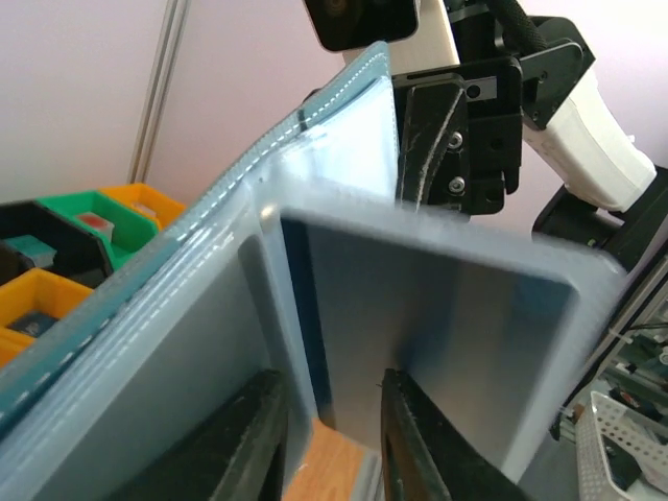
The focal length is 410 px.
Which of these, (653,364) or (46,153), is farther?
(653,364)

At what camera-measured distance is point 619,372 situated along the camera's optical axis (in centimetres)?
112.9

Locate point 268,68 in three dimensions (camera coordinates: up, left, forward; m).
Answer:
(0.349, 0.121, 0.793)

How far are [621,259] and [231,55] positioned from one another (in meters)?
0.74

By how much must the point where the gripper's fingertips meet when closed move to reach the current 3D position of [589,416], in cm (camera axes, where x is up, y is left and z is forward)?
(-27.9, -47.6, 65.1)

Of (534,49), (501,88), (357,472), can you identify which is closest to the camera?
(501,88)

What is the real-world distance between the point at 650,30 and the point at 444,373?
792 mm

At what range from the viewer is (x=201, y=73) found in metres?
0.83

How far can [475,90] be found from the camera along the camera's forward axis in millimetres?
178

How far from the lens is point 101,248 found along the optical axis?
2.017ft

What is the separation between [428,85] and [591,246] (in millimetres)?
342

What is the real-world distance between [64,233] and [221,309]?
678 mm

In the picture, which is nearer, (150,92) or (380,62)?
(380,62)

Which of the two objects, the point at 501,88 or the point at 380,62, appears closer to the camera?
the point at 380,62

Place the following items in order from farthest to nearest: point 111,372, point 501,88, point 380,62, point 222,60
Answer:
point 222,60, point 501,88, point 380,62, point 111,372

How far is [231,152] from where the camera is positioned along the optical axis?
0.86m

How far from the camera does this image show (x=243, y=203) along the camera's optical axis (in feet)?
0.25

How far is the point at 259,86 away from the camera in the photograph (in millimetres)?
807

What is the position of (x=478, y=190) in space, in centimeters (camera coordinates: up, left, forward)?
(2.7, -7.0, 19.2)

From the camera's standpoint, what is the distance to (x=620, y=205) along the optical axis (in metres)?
0.38

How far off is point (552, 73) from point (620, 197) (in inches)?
7.65

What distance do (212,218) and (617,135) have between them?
390 millimetres

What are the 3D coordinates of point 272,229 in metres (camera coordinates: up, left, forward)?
(0.003, 0.011, 0.076)

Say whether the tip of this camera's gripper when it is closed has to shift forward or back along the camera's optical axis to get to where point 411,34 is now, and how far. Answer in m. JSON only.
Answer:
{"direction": "forward", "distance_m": 0.073}

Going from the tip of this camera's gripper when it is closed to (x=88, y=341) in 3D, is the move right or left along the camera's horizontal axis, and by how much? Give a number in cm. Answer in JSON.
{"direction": "left", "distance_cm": 3.7}

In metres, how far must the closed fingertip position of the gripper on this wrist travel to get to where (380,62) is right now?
0.09

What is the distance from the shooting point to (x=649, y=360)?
1231 mm
